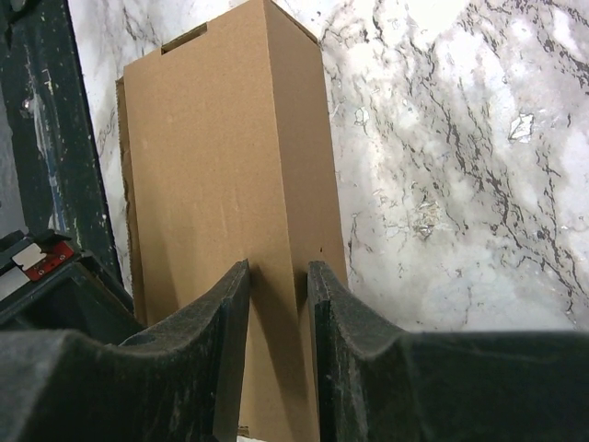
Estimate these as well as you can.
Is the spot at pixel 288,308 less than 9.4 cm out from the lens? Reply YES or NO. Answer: NO.
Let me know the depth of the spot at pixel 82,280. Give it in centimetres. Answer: 13.3 cm.
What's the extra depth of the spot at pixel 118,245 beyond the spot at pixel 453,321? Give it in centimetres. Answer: 12.1 cm.
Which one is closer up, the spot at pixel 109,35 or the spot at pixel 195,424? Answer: The spot at pixel 195,424.
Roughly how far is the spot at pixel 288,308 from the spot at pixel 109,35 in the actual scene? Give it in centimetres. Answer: 26.9 cm.
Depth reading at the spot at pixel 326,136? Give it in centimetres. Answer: 18.0 cm.
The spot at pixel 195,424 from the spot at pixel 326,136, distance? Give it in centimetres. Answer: 14.2 cm.
